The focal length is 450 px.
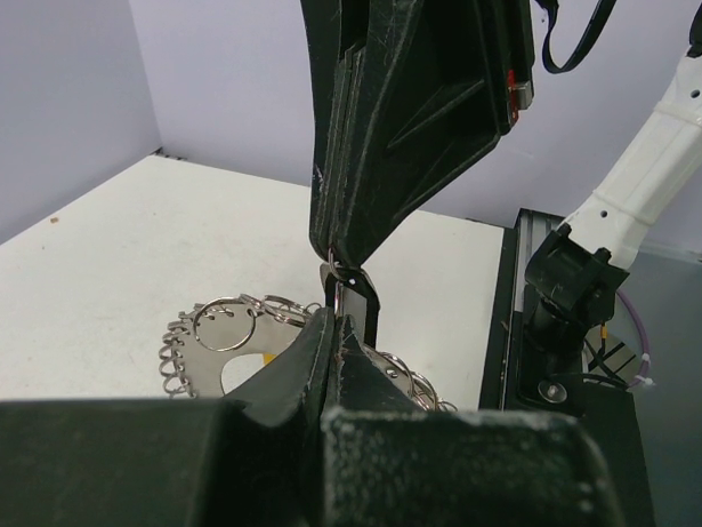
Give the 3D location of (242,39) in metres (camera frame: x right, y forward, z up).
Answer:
(-0.187, 0.776, 0.387)

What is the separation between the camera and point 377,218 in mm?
143

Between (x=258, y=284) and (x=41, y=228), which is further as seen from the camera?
(x=41, y=228)

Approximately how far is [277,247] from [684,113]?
0.507 m

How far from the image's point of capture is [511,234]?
741mm

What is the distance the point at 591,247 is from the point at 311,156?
1.833 feet

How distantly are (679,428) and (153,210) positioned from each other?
77.5 centimetres

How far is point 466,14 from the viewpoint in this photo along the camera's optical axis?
14.3 centimetres

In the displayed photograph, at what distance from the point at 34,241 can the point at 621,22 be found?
87.8cm

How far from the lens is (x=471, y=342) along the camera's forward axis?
0.547 meters

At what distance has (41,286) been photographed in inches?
23.23

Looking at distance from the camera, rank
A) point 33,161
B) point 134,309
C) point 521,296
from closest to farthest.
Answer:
point 134,309 → point 521,296 → point 33,161

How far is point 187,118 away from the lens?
0.910 m

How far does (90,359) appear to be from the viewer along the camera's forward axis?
0.500m

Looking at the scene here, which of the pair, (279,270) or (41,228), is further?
(41,228)

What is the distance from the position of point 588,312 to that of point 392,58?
408mm

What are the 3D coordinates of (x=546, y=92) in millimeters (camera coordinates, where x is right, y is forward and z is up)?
(288, 661, 252)

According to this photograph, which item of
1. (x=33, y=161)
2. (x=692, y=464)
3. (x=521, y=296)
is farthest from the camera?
(x=33, y=161)

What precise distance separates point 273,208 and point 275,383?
2.304 ft

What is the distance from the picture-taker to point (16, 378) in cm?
47.5

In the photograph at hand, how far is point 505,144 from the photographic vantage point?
727 mm

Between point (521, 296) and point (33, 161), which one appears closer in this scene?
point (521, 296)

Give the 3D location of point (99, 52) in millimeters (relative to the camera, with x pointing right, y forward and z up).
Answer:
(-430, 763, 361)
